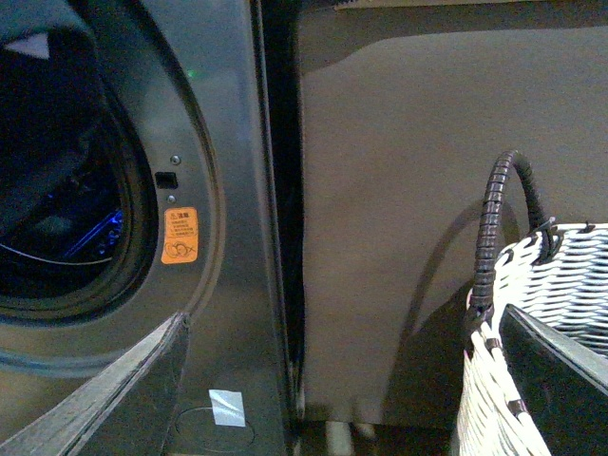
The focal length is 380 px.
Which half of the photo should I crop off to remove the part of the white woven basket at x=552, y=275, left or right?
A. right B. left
A

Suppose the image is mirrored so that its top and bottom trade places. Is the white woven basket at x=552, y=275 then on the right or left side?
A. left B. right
B

